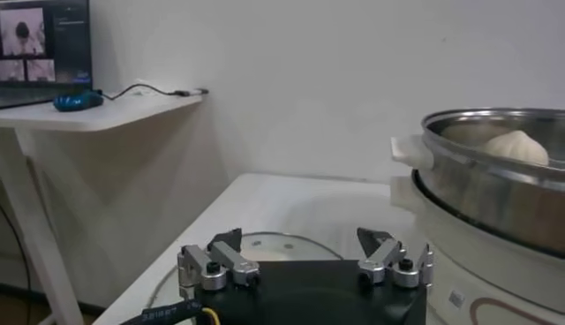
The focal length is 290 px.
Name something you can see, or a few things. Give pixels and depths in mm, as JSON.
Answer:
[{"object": "steamer", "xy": [494, 191], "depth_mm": 251}]

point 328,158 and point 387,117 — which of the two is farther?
point 328,158

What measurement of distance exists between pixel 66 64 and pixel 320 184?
74.9 centimetres

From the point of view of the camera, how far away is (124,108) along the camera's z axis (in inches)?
22.12

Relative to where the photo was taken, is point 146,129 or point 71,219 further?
point 71,219

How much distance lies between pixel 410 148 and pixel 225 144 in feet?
1.791

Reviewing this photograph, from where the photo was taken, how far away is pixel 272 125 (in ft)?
2.429

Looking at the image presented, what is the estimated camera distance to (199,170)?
0.845 m

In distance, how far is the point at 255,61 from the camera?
0.696m

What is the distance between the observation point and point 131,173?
91.4 cm

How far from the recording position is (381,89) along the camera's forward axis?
644 millimetres

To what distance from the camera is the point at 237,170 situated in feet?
2.663

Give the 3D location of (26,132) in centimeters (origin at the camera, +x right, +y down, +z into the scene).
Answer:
(-87.8, -11.2, 97.2)

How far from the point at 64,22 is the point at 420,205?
0.950m

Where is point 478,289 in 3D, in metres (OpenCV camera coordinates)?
(0.191, 0.123, 0.285)

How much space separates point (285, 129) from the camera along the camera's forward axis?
0.735 metres

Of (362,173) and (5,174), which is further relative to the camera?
(5,174)

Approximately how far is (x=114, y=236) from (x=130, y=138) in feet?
1.328
